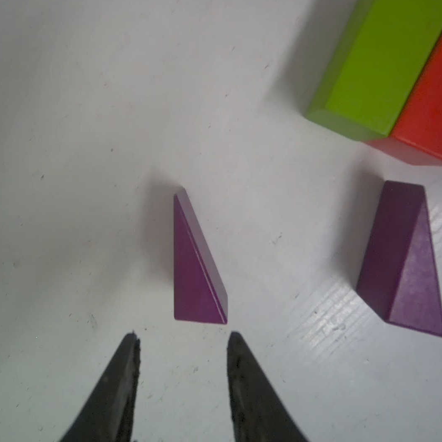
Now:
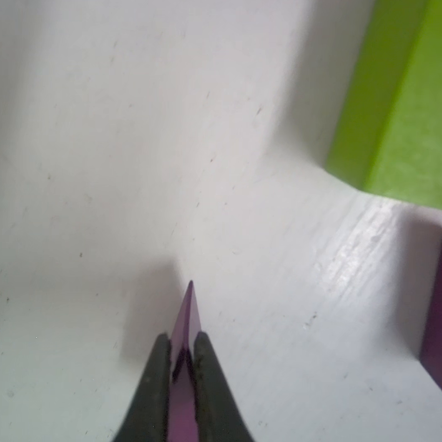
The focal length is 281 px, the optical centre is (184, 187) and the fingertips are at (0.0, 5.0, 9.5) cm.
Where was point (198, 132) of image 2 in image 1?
[221, 73]
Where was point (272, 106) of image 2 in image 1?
[276, 65]
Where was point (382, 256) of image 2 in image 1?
[337, 195]
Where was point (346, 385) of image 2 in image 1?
[295, 305]
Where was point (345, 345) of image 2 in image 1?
[299, 267]
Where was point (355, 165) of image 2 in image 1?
[321, 99]
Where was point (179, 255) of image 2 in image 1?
[187, 164]
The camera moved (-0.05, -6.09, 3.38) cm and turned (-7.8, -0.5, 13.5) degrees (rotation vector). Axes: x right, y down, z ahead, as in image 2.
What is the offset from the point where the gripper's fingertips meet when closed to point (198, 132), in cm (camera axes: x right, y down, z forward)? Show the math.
Match in image 1: (221, 73)
Lens distortion: small
Without the rotation = (221, 73) rotated by (7.8, 0.5, -13.5) degrees = (192, 19)
Disparity in y = 19 - 132 = -113 px
Pixels from centre = 19 - 187 = -168 px
Depth = (focal length * move down - pixels from centre * move ahead) / disparity = (281 * (-6.09) - (-168) * 3.38) / (-113) = (-1711.29 - (-567.84)) / (-113) = -1143.45 / (-113) = 10.1 cm
Right of the camera = (x - centre x) * depth / focal length = (198 - 184) * 10.1 / 281 = 0.5 cm
Down from the camera = (y - centre y) * depth / focal length = (132 - 187) * 10.1 / 281 = -2.0 cm
Offset = (right, down, depth) - fingertips = (0.5, -2.0, 10.1) - (0.0, 5.0, 9.5) = (0.5, -7.0, 0.6) cm
Is that point where the fingertips would close? no
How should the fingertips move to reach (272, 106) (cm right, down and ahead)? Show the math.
Match in image 1: (276, 65)
Lens distortion: small
Without the rotation = (276, 65) rotated by (7.8, 0.5, -13.5) degrees = (248, -4)
Disparity in y = -4 - 106 = -110 px
Pixels from centre = -4 - 187 = -191 px
Depth = (focal length * move down - pixels from centre * move ahead) / disparity = (281 * (-6.09) - (-191) * 3.38) / (-110) = (-1711.29 - (-645.58)) / (-110) = -1065.71 / (-110) = 9.7 cm
Right of the camera: about 3.0 cm
Down from the camera: about -2.6 cm
Offset = (right, down, depth) - fingertips = (3.0, -2.6, 9.7) - (0.0, 5.0, 9.5) = (3.0, -7.6, 0.2) cm
Is that point where the fingertips would close? no
